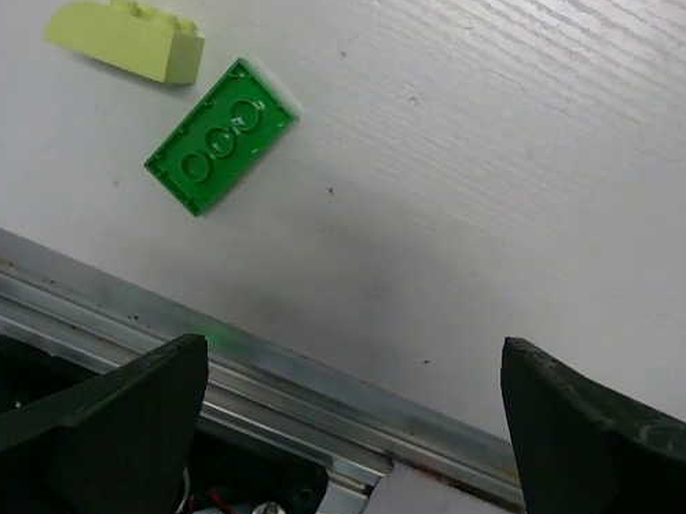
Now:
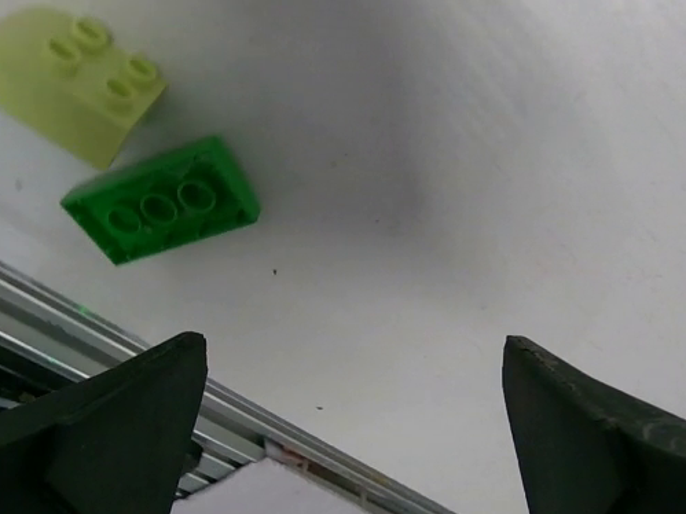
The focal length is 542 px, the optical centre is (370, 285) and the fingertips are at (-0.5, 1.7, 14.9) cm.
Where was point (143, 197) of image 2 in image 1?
[204, 133]
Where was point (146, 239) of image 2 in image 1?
[214, 179]
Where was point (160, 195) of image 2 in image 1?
[216, 126]
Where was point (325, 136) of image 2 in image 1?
[327, 27]
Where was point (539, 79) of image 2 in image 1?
out of view
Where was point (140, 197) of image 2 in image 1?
[202, 133]
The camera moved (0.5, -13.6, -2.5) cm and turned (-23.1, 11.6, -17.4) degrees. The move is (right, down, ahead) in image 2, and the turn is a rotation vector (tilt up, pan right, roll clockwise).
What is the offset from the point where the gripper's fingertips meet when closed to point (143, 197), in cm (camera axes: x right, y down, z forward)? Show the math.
Match in image 1: (204, 133)
Lens distortion: small
With the camera's turn undone = (204, 133) rotated by (23.1, -11.6, 17.4) degrees = (125, -265)
Parallax in y = -265 − 197 = -462 px
Pixels from centre = -265 − 285 = -550 px
Depth = (focal length × move down − pixels from centre × move ahead) ÷ parallax = (542 × (-13.6) − (-550) × (-2.5)) ÷ (-462) = (-7371.2 − 1375) ÷ (-462) = -8746.2 ÷ (-462) = 18.9 cm
Right of the camera = (x − centre x) × depth ÷ focal length = (143 − 370) × 18.9 ÷ 542 = -7.9 cm
Down from the camera = (y − centre y) × depth ÷ focal length = (197 − 285) × 18.9 ÷ 542 = -3.1 cm
Offset = (right, down, depth) − fingertips = (-7.9, -3.1, 18.9) − (-0.5, 1.7, 14.9) = (-7.4, -4.8, 4.0) cm
Is that point where the fingertips would close? no
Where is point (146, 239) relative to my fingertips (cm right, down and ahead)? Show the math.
Match in image 1: (214, 179)
Lens distortion: small
With the camera's turn undone = (214, 179) rotated by (23.1, -11.6, 17.4) degrees = (129, -184)
Parallax in y = -184 − 239 = -423 px
Pixels from centre = -184 − 285 = -469 px
Depth = (focal length × move down − pixels from centre × move ahead) ÷ parallax = (542 × (-13.6) − (-469) × (-2.5)) ÷ (-423) = (-7371.2 − 1172.5) ÷ (-423) = -8543.7 ÷ (-423) = 20.2 cm
Right of the camera = (x − centre x) × depth ÷ focal length = (146 − 370) × 20.2 ÷ 542 = -8.3 cm
Down from the camera = (y − centre y) × depth ÷ focal length = (239 − 285) × 20.2 ÷ 542 = -1.7 cm
Offset = (right, down, depth) − fingertips = (-8.3, -1.7, 20.2) − (-0.5, 1.7, 14.9) = (-7.8, -3.4, 5.3) cm
Is that point where the fingertips would close? no
